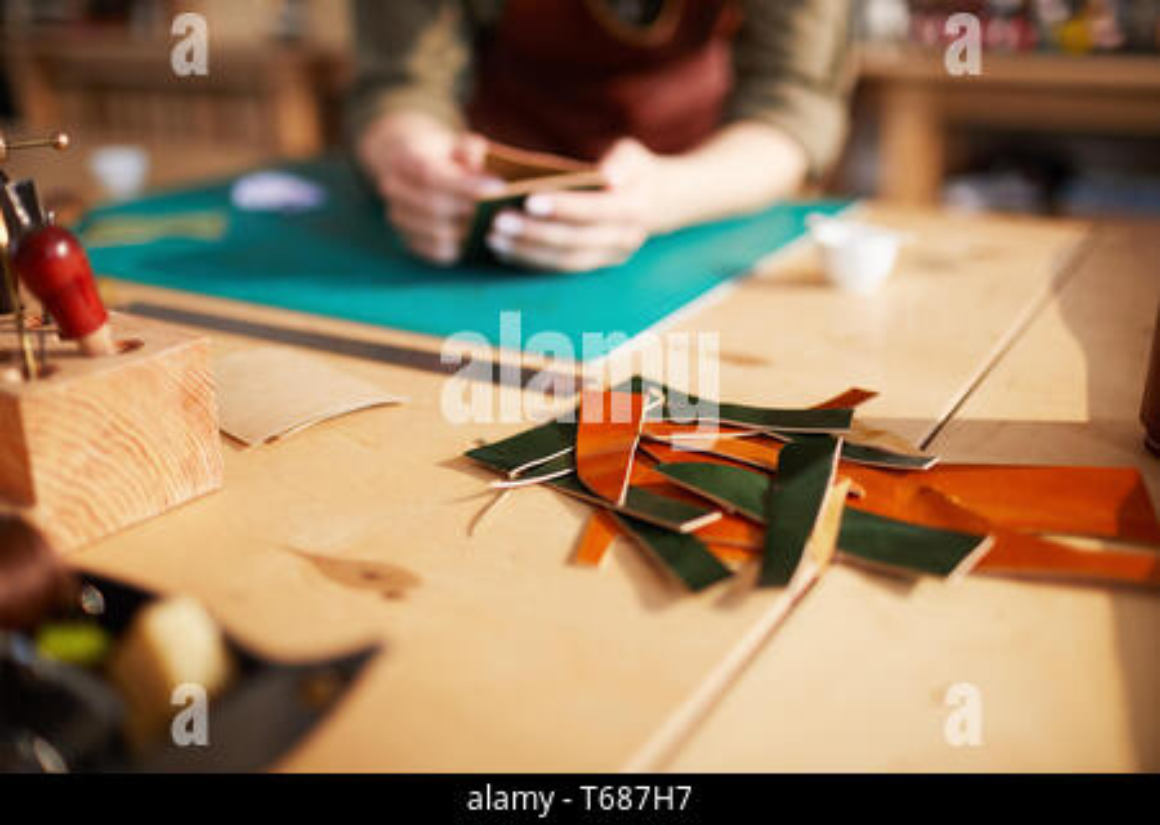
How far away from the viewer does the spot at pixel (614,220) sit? Its depth is about 105.3 centimetres.
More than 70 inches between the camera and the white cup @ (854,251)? No
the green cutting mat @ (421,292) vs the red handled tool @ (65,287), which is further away The green cutting mat, by depth.
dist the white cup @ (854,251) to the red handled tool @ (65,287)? approx 56.7 centimetres
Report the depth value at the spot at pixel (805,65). It's 134.2 centimetres away.
